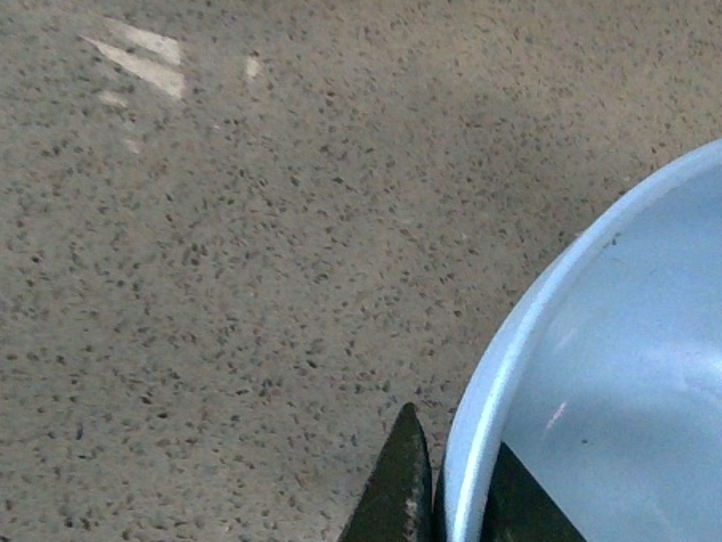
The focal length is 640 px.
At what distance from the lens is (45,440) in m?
0.163

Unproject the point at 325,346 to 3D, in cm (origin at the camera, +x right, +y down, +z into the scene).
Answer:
(-1.0, 2.2, 18.6)

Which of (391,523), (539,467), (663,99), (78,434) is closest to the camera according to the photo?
(391,523)

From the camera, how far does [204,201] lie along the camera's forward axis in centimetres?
19.5

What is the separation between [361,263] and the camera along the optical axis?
0.647ft

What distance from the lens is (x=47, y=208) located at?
185 millimetres

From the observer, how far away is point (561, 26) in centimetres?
25.1

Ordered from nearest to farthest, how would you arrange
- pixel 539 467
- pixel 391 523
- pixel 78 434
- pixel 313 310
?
pixel 391 523, pixel 539 467, pixel 78 434, pixel 313 310

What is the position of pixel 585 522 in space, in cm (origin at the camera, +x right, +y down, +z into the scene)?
(4.5, 5.1, 12.5)

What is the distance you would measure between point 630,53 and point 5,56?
0.224m

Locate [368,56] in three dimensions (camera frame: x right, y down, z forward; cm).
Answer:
(0.3, -7.6, 22.7)

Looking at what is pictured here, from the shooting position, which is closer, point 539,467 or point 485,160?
point 539,467

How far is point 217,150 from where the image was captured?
20.2cm

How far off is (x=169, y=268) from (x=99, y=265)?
19 mm

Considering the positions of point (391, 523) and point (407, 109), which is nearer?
point (391, 523)

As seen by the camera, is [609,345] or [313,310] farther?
[313,310]

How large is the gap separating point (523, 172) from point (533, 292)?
0.149 metres

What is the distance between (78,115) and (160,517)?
0.122 m

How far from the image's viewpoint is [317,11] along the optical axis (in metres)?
0.230

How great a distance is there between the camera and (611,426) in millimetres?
127

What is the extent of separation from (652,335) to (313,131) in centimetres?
12.7

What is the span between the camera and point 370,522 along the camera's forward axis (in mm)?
72

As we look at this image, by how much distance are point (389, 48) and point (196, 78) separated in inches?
2.71
